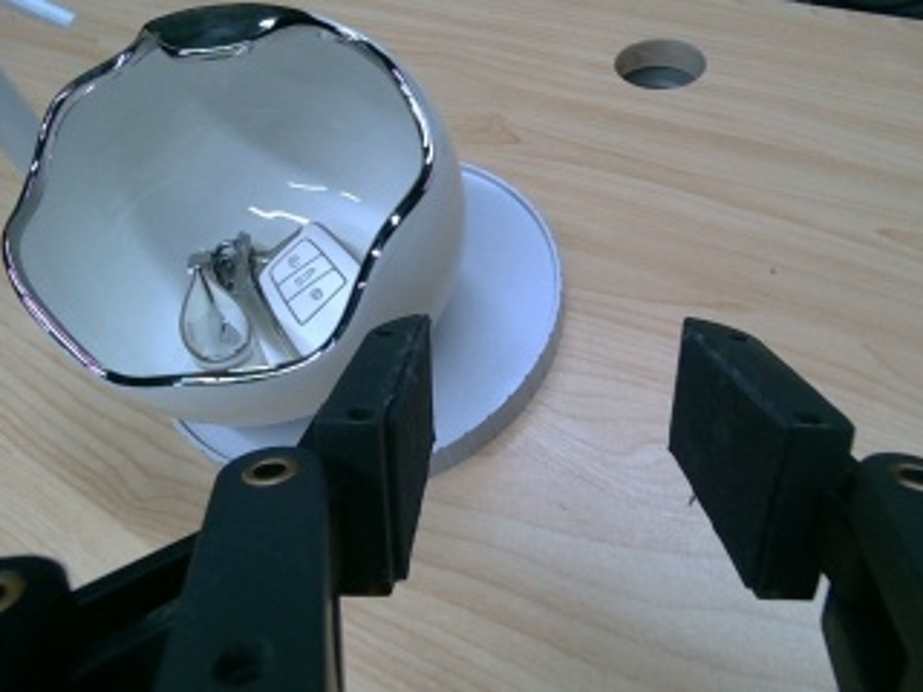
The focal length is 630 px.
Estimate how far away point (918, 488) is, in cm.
6.7
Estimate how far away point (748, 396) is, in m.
0.081
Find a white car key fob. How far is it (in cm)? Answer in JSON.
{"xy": [307, 278], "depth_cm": 22.9}
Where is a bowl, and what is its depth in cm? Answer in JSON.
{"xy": [235, 226], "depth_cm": 24.5}
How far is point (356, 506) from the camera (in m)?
0.077
